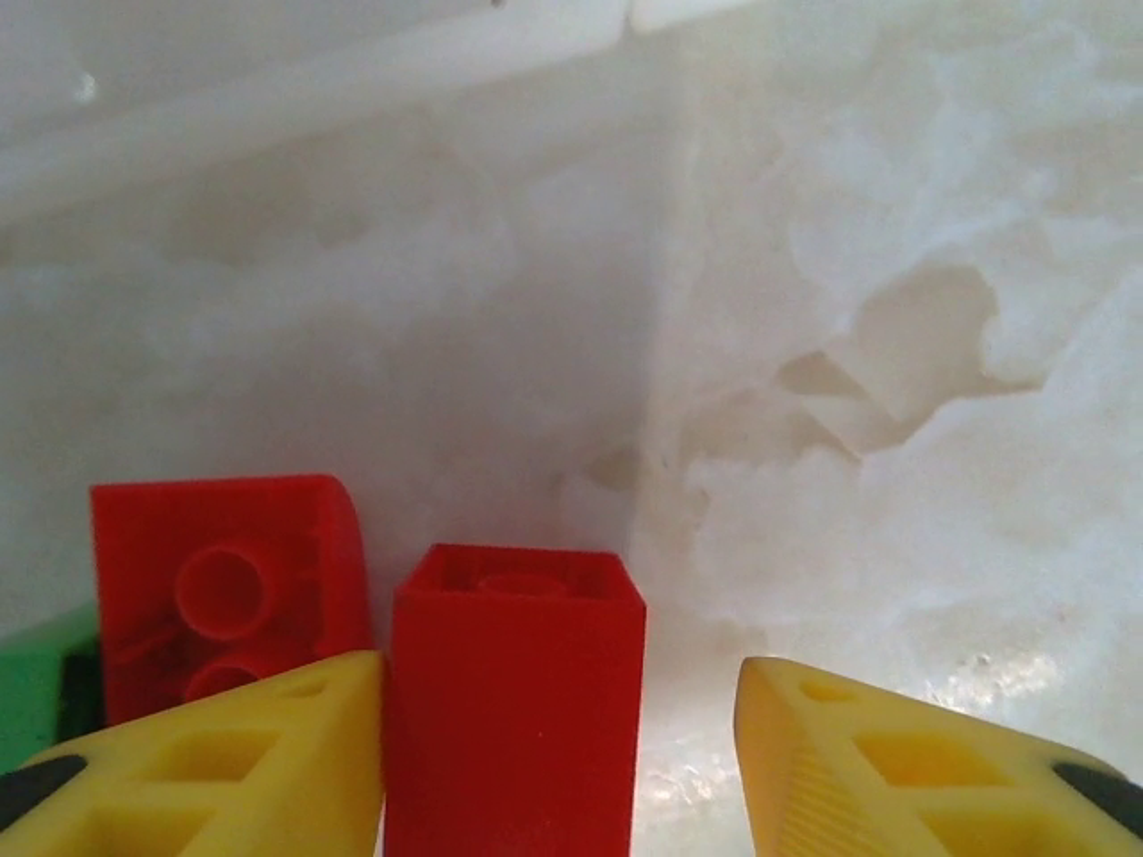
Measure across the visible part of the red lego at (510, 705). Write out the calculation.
Actual span ≈ 3.0 cm
Edges: (387, 699), (638, 712)
Span in the image = √((638 − 387)² + (712 − 699)²) = 251 px
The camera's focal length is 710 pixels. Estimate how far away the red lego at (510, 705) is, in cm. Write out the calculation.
Depth = focal length × actual span / span in the image = 710 × 3.0 / 251 = 8.5 cm
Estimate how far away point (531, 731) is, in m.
0.085
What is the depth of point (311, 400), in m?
0.117
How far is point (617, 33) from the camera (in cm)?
11.6
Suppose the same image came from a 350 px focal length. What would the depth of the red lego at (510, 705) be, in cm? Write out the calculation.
Depth = focal length × actual span / span in the image = 350 × 3.0 / 251 = 4.2 cm
